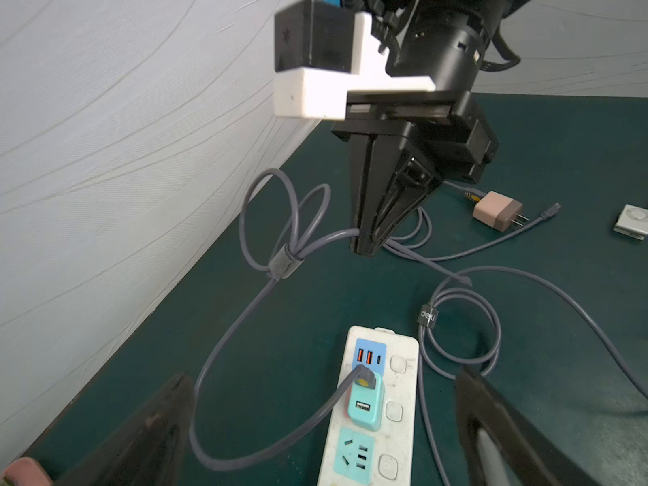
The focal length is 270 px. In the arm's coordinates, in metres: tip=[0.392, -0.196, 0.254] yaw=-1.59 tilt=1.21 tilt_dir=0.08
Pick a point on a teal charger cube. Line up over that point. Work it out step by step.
Teal charger cube: at (366, 399)
Going straight down, the gripper lands at: (373, 453)
Offset right in the picture ~ 0.002 m
Offset up in the picture ~ 0.035 m
Picture right, in the arm's axes = (cos(yaw), sin(yaw)) = (cos(-1.59), sin(-1.59)) = (-0.019, -1.000)
Picture up, in the arm's axes = (-sin(yaw), cos(yaw)) = (1.000, -0.019)
Move = offset right * picture right + offset up * picture up = 0.002 * (-0.019, -1.000) + 0.035 * (1.000, -0.019) = (0.035, -0.003) m
Goal = tip + move = (0.392, -0.196) + (0.035, -0.003) = (0.427, -0.199) m
Distance to move = sqrt(0.035**2 + (-0.003)**2) = 0.035 m
Lined up already (within 0.02 m)? 0.035 >= 0.02, so no
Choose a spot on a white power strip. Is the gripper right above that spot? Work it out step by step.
White power strip: at (363, 458)
Going straight down, the gripper lands at: (373, 453)
Offset right in the picture ~ -0.010 m
Offset up in the picture ~ -0.003 m
Picture right, in the arm's axes = (cos(yaw), sin(yaw)) = (cos(-1.59), sin(-1.59)) = (-0.019, -1.000)
Picture up, in the arm's axes = (-sin(yaw), cos(yaw)) = (1.000, -0.019)
Move = offset right * picture right + offset up * picture up = -0.010 * (-0.019, -1.000) + (-0.003) * (1.000, -0.019) = (-0.003, 0.010) m
Goal = tip + move = (0.392, -0.196) + (-0.003, 0.010) = (0.389, -0.186) m
Distance to move = sqrt((-0.003)**2 + 0.010**2) = 0.010 m
Lined up (within 0.02 m)? 0.010 < 0.02, so yes
